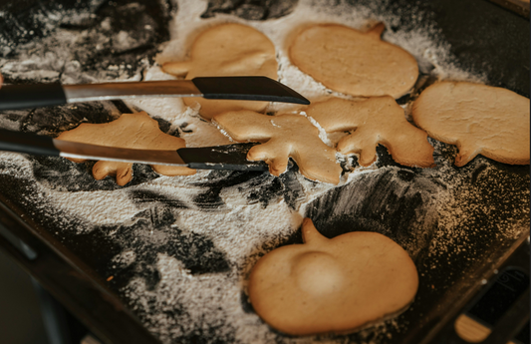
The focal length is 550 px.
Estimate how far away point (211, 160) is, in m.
0.308
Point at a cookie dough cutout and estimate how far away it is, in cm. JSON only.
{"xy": [332, 282], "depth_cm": 28.0}
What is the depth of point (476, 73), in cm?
40.1
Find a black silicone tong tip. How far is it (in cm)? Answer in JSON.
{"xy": [247, 89], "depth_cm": 31.7}
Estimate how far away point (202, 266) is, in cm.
29.0
